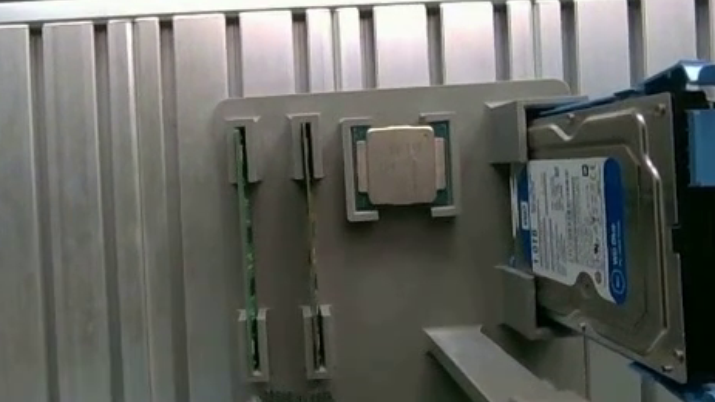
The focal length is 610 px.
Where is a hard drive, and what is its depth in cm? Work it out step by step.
Location: (626, 228)
Edges: (630, 95), (630, 357)
Span in the image = 357 - 95 = 262 px
True span ≈ 10.2 cm
Distance from the camera = focal length × true span / span in the image = 610 × 10.2 / 262 = 23.7 cm
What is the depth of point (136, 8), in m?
0.365
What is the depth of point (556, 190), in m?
0.290
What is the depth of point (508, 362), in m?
0.292
